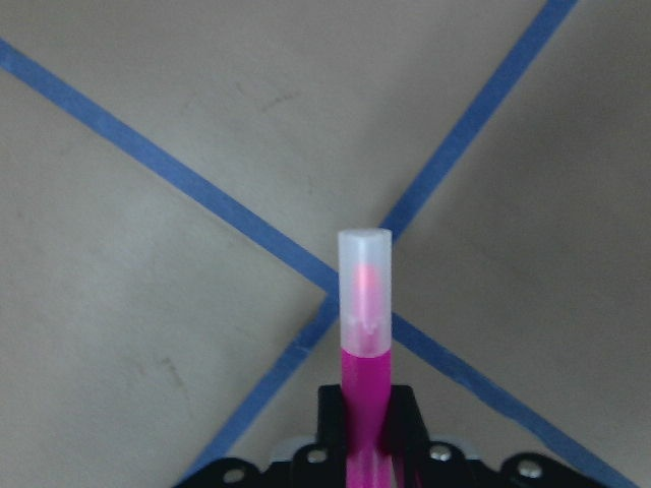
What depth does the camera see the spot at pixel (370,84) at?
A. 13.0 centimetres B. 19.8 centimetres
B
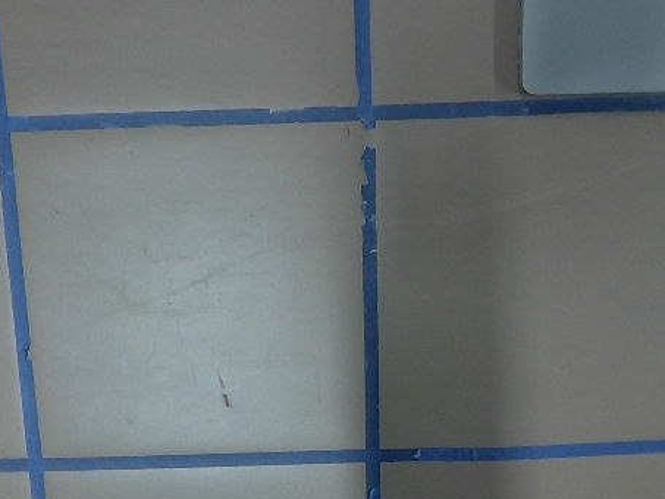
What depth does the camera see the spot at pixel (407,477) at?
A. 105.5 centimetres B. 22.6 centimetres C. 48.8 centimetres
C
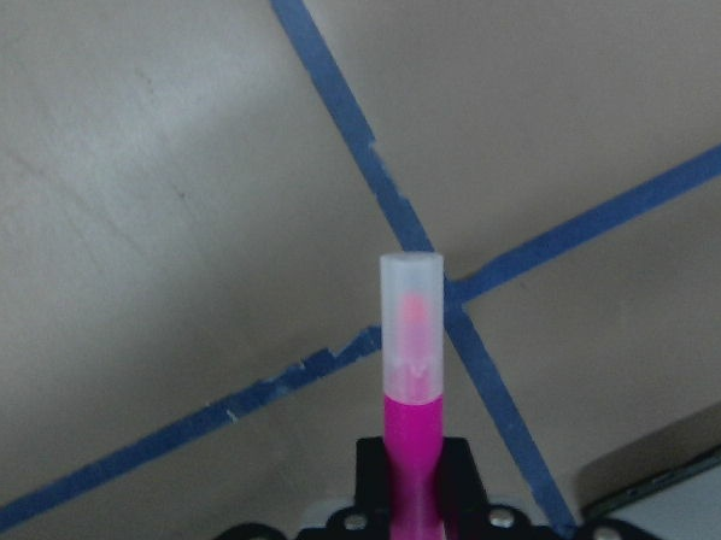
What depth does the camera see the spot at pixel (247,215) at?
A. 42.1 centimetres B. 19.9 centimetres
B
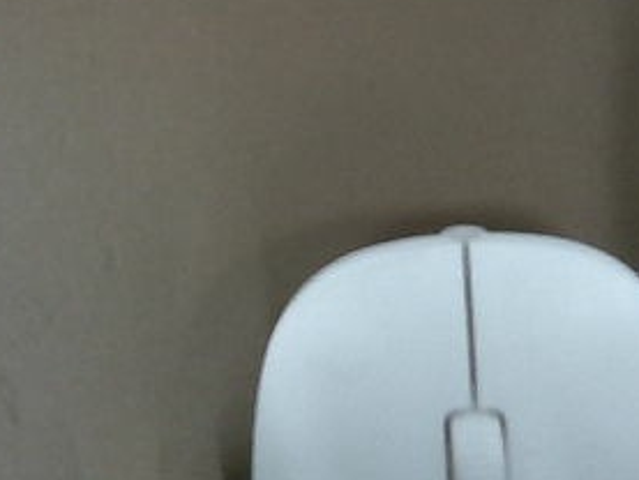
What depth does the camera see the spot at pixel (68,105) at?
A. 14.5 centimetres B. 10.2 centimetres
A
